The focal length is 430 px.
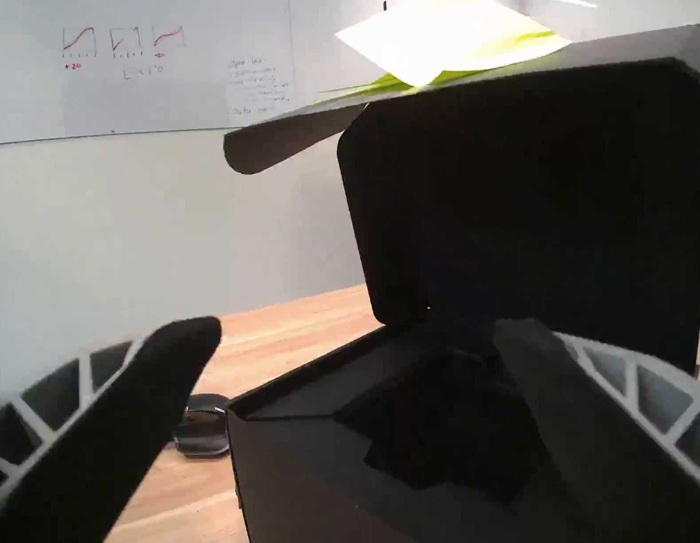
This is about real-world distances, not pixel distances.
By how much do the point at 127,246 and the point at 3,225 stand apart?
1.729ft

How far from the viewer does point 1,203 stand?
162.0 cm

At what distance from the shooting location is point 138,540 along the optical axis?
34.9cm

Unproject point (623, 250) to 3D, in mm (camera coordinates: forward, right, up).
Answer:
(251, 168, 10)

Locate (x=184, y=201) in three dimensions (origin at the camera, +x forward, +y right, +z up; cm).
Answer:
(197.6, -77.9, 31.7)

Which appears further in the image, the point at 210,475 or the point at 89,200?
the point at 89,200

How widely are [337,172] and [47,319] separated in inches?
61.93

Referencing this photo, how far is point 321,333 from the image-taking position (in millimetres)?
764

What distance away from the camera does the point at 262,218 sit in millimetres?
2172

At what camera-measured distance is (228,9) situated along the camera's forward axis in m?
1.86

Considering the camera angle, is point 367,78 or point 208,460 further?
point 367,78

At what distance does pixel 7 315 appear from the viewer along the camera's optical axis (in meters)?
1.72

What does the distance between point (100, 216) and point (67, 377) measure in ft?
6.74

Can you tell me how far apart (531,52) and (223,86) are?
6.763 ft

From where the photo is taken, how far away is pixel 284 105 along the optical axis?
6.874 feet

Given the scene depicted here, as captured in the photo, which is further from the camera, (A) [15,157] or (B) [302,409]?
(A) [15,157]

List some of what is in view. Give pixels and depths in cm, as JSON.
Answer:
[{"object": "black mouse", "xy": [202, 422], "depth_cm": 46.7}]

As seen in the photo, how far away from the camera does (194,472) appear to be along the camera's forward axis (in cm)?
43.5
